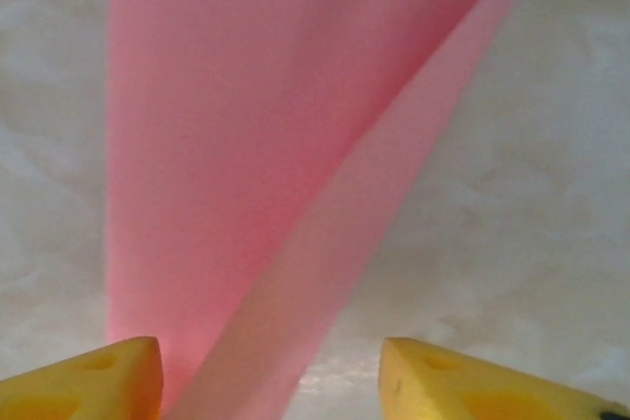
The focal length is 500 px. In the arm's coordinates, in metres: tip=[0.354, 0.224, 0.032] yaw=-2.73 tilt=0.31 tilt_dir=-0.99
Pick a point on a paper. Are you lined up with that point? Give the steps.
Paper: pixel (282, 105)
Going straight down, the gripper lands at: (276, 313)
Offset right in the image ≈ 0.001 m
Offset up in the image ≈ 0.047 m
Image right, in the arm's axes = (cos(yaw), sin(yaw)) = (cos(-2.73), sin(-2.73)) = (-0.916, -0.400)
Image up, in the arm's axes = (-sin(yaw), cos(yaw)) = (0.400, -0.916)
Move = offset right × image right + offset up × image up = 0.001 × (-0.916, -0.400) + 0.047 × (0.400, -0.916) = (0.018, -0.043) m
Target = tip + move = (0.354, 0.224) + (0.018, -0.043) = (0.372, 0.181) m
Distance to move = √(0.018² + (-0.043)²) = 0.047 m
Lined up (within 0.02 m)? 0.047 ≥ 0.02, so no
